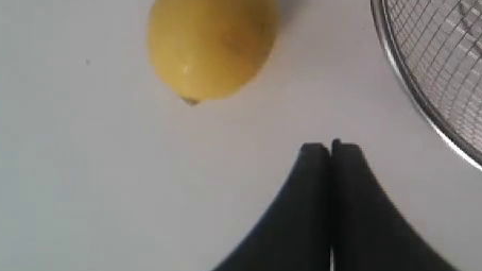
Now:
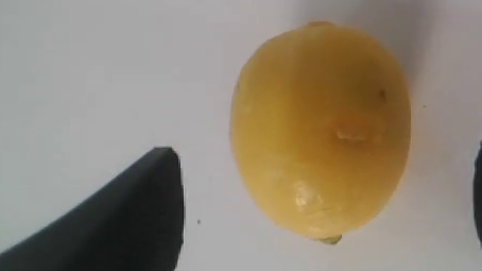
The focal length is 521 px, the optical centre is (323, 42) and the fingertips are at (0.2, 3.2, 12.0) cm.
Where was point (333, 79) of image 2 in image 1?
[237, 3]
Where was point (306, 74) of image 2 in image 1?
out of view
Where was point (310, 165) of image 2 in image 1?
[203, 48]
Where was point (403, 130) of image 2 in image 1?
[266, 50]
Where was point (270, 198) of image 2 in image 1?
[166, 59]
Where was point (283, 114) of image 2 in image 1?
[198, 11]
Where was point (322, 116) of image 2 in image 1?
[223, 23]
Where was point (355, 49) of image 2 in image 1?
out of view
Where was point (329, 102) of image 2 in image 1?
[229, 16]
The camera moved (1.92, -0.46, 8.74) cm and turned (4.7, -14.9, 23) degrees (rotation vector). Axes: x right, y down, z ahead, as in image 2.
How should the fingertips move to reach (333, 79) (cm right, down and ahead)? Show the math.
Same point in image 1: (237, 3)
Lens distortion: small
Without the rotation = (237, 3) rotated by (-4.7, 14.9, -23) degrees = (370, 55)
Shift in x = 370 - 333 = 37 px
Pixels from centre = 370 - 323 = 47 px
Depth = (focal length * move right - pixels from centre * move ahead) / shift = (521 * 1.92 - 47 * 8.74) / 37 = (1000.32 - 410.78) / 37 = 589.54 / 37 = 15.9 cm
Right of the camera = (x - centre x) * depth / focal length = (333 - 323) * 15.9 / 521 = 0.3 cm
Down from the camera = (y - centre y) * depth / focal length = (79 - 42) * 15.9 / 521 = 1.1 cm
From the fingertips = (right, down, depth) - fingertips = (0.3, 1.1, 15.9) - (0.2, 3.2, 12.0) = (0.1, -2.1, 3.9) cm
Between the fingers? no
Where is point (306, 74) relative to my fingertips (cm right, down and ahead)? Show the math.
Same point in image 1: out of view, so can't triangulate
Estimated depth: about 15.5 cm
Right of the camera = (x - centre x) * depth / focal length = (306 - 323) * 15.5 / 521 = -0.5 cm
Down from the camera = (y - centre y) * depth / focal length = (74 - 42) * 15.5 / 521 = 1.0 cm
From the fingertips = (right, down, depth) - fingertips = (-0.5, 1.0, 15.5) - (0.2, 3.2, 12.0) = (-0.7, -2.2, 3.5) cm
Between the fingers? no
